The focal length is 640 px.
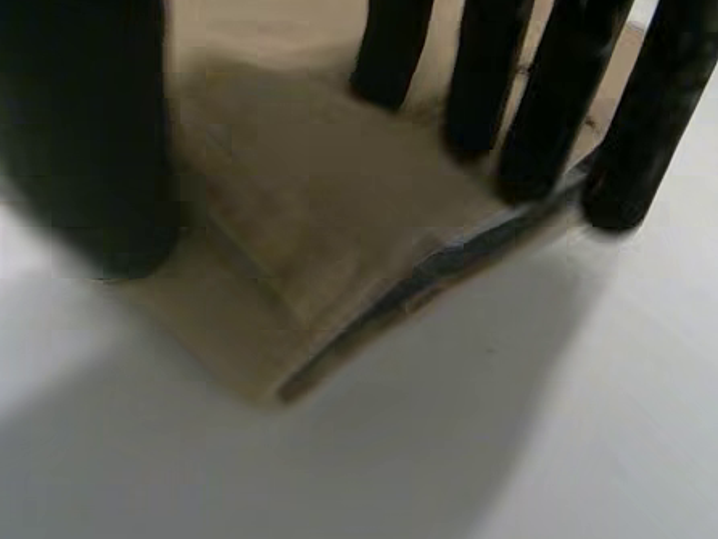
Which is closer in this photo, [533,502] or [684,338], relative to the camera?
[533,502]

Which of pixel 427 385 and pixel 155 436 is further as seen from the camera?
pixel 427 385

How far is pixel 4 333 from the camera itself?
4.27 inches

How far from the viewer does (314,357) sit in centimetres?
12.3

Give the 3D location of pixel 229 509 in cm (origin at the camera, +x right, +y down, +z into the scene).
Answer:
(-2.0, 3.7, 10.1)

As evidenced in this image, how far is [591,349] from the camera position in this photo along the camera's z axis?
0.15 metres

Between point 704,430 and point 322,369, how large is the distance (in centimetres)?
9.6

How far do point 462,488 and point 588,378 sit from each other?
48 millimetres

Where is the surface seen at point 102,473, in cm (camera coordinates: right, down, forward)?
(-3.8, 3.1, 9.9)

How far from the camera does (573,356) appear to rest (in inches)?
5.90

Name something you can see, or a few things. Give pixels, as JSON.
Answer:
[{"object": "cloth", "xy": [300, 189]}]

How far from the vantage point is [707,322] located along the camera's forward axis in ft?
0.59

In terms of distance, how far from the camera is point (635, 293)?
0.18 meters

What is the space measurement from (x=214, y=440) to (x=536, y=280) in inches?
3.68

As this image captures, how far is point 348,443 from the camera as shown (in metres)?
0.12

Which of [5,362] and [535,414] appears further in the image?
[535,414]

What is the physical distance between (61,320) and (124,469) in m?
0.03

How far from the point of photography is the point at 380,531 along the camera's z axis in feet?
0.35
